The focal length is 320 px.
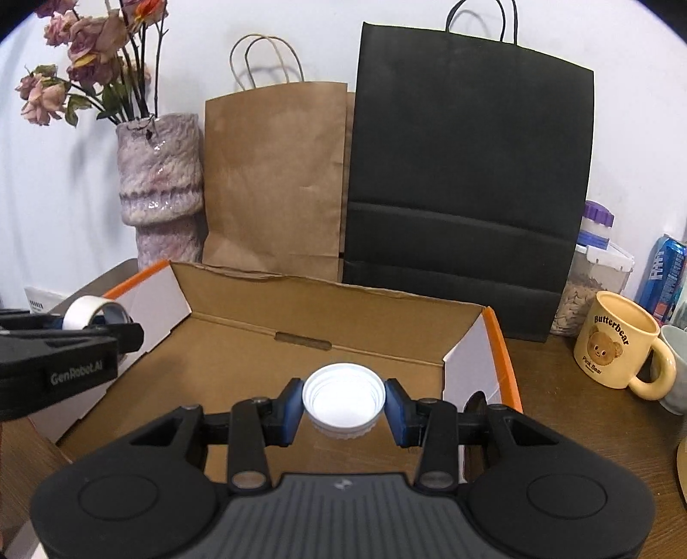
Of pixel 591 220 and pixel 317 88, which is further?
pixel 317 88

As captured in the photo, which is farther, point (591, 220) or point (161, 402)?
point (591, 220)

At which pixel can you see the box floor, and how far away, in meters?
[241,374], 0.269 meters

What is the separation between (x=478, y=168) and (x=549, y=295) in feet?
0.53

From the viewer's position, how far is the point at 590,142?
219 millimetres

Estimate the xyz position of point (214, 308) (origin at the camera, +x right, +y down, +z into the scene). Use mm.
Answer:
(-141, -2, 328)

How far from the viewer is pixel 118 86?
0.834 feet

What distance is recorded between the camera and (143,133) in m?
0.30

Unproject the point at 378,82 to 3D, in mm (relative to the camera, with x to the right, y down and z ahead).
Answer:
(33, -221, 251)

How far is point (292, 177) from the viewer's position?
13.83 inches

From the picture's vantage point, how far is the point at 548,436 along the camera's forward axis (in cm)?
6.7

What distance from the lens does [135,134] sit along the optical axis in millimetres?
295

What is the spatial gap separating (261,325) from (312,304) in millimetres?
67

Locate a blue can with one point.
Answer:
[666, 275]

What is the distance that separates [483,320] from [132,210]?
43.3 centimetres

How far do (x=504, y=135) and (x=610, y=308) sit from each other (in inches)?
9.06

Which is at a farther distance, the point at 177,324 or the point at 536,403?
the point at 177,324

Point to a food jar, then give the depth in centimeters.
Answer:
[597, 275], 29.1 centimeters

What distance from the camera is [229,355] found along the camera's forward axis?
290 millimetres

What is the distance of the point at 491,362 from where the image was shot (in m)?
0.20

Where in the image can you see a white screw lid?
(342,394)

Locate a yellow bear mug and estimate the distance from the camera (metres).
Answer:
[618, 340], 0.238 metres
